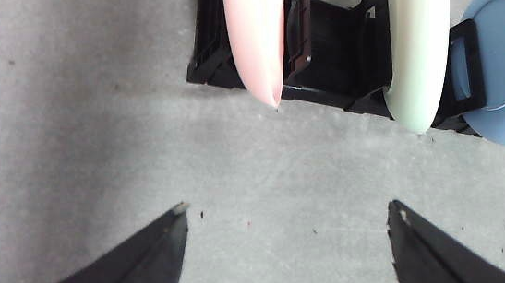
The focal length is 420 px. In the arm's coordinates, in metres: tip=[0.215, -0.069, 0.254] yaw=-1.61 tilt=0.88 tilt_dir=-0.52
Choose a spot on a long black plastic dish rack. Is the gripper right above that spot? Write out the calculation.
Long black plastic dish rack: pixel (333, 67)
Going straight down, the gripper lands at: (135, 261)
Gap right in the image ≈ 0.173 m
Gap up in the image ≈ 0.199 m
Image right, in the arm's axes = (cos(yaw), sin(yaw)) = (cos(-1.61), sin(-1.61)) = (-0.039, -0.999)
Image up, in the arm's axes = (-sin(yaw), cos(yaw)) = (0.999, -0.039)
Move = gap right × image right + gap up × image up = 0.173 × (-0.039, -0.999) + 0.199 × (0.999, -0.039) = (0.192, -0.181) m
Goal = tip + move = (0.215, -0.069) + (0.192, -0.181) = (0.407, -0.250) m
Distance to move = √(0.192² + (-0.181)²) = 0.264 m
Lined up (within 0.02 m)? 0.264 ≥ 0.02, so no
